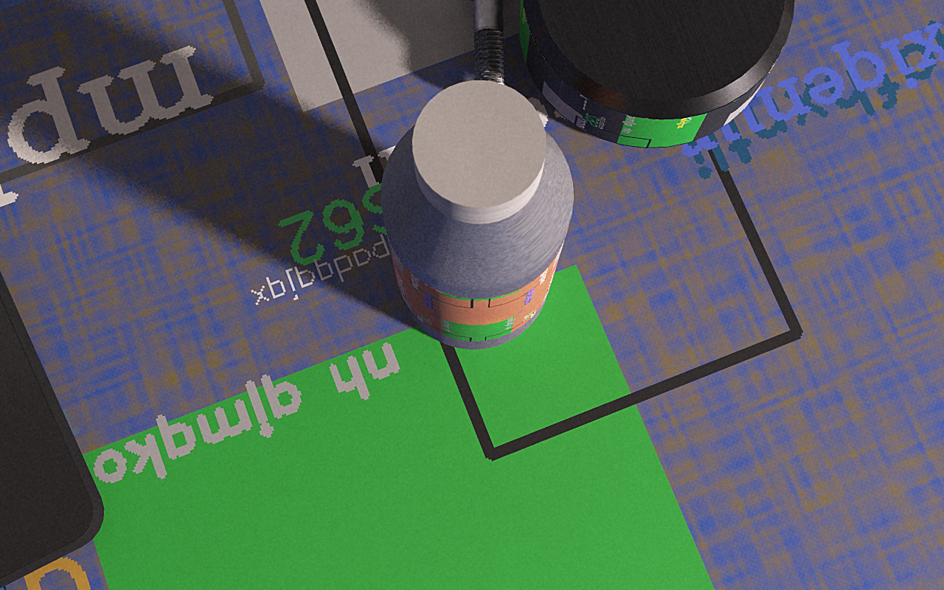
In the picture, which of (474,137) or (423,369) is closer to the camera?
(474,137)

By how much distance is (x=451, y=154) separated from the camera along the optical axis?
276 millimetres

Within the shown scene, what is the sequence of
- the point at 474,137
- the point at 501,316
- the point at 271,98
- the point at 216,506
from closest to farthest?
the point at 474,137, the point at 501,316, the point at 216,506, the point at 271,98

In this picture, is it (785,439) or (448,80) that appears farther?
(448,80)

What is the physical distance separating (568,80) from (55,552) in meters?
0.210

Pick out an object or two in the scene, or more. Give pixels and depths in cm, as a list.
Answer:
- bottle [476, 214]: 27.9 cm

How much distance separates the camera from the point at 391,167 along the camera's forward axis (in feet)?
1.014

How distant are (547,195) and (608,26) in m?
0.103

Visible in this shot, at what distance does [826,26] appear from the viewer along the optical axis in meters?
0.418

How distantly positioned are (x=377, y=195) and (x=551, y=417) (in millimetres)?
91

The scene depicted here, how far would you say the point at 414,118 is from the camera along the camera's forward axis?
40.9cm

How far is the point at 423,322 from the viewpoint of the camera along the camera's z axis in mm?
378

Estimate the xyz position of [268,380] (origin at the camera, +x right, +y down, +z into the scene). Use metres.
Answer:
(-0.064, 0.027, 0.390)

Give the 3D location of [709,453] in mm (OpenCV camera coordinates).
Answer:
(74, 49, 386)

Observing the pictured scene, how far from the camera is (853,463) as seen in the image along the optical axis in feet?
1.265

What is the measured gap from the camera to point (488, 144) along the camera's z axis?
0.906 feet

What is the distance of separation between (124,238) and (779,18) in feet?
0.715

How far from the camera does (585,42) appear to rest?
1.240ft
